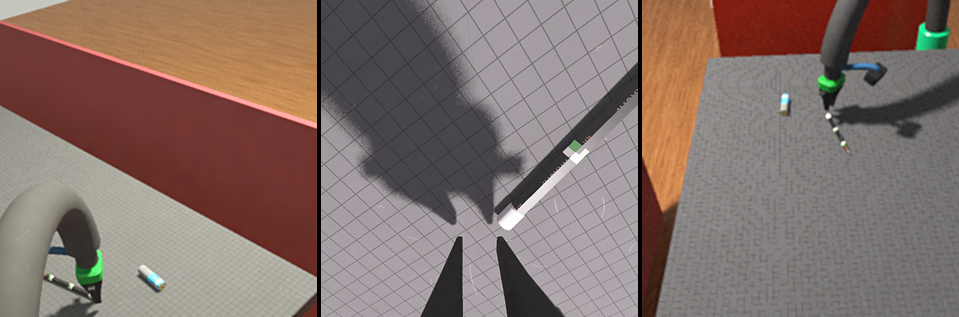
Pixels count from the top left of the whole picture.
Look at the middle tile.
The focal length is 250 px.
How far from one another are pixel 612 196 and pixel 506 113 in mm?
85

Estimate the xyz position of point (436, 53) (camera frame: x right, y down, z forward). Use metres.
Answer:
(-0.021, -0.050, 0.121)

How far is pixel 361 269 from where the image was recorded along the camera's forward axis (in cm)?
16.8

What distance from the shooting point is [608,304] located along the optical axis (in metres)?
0.198

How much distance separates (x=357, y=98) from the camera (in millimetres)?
125

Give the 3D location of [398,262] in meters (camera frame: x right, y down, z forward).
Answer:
(-0.055, 0.070, 0.168)

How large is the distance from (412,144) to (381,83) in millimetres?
35

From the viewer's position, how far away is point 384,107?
0.420 feet

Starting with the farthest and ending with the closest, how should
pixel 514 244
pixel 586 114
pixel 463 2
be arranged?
1. pixel 514 244
2. pixel 586 114
3. pixel 463 2

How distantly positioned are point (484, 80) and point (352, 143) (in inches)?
3.09

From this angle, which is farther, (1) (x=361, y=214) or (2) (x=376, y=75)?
(1) (x=361, y=214)

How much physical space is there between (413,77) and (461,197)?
2.89 inches

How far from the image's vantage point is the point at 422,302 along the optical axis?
0.184 meters

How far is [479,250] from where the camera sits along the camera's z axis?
0.554 ft

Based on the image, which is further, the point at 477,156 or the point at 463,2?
the point at 477,156

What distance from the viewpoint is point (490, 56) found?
0.123 m

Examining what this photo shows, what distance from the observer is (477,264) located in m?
0.173
